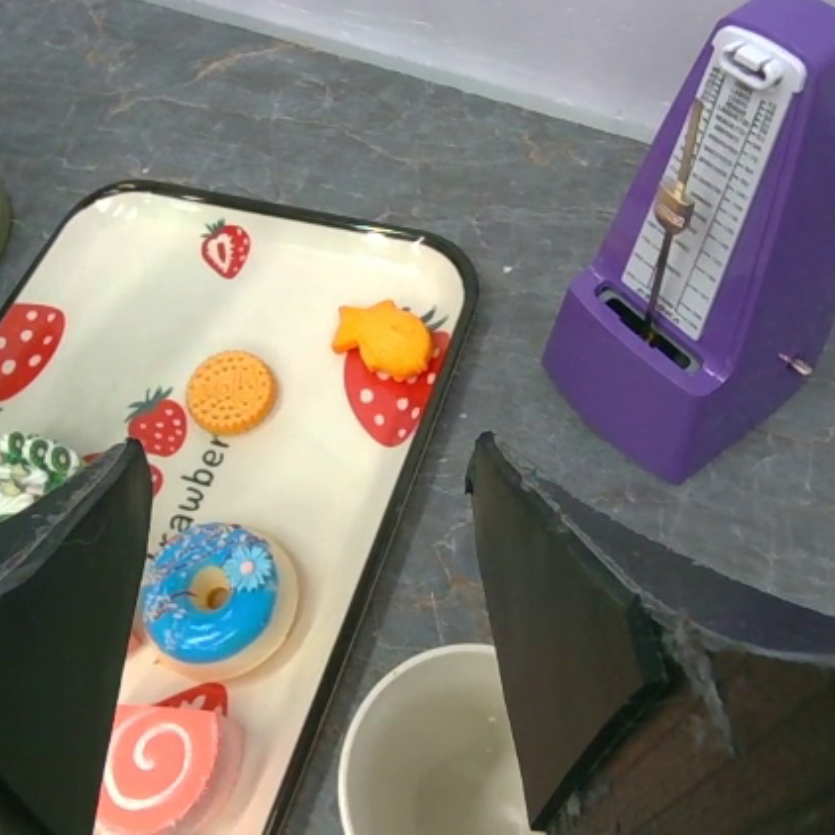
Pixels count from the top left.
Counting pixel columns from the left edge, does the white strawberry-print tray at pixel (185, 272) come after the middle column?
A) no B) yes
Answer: A
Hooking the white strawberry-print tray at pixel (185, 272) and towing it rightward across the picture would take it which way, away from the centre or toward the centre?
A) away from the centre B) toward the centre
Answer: B
